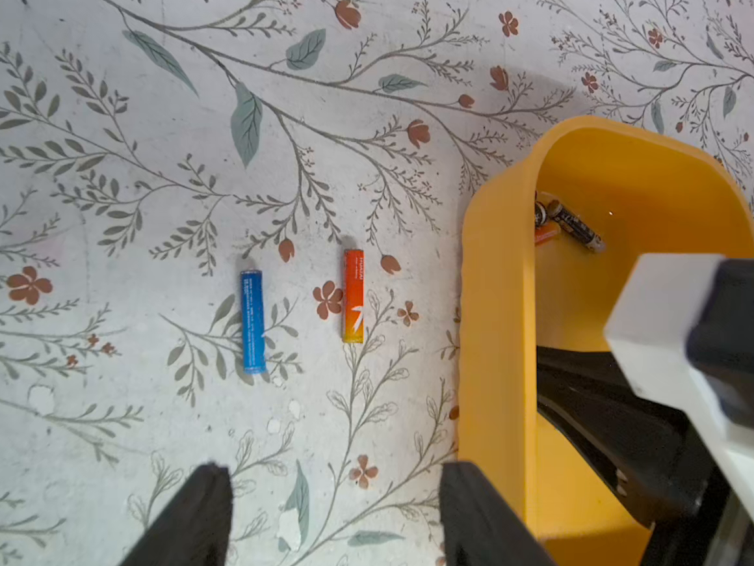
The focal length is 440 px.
The gripper must shift which way to line up with the blue battery at (253, 284), left or right? Tell me briefly.
Left, judging by the image.
Would a 210 mm advance of the TCP along its approach vector fall short of the orange-and-yellow battery at (353, 268)? Write 1 for yes and 0 for no.
0
What is the forward (approach-axis) distance from the jaw tips to the blue battery at (253, 284)? Tell me briefly.
104 mm.
Is the arm lined up on the orange-and-yellow battery at (353, 268), give or take 10 mm? Write 1 for yes and 0 for no.
0
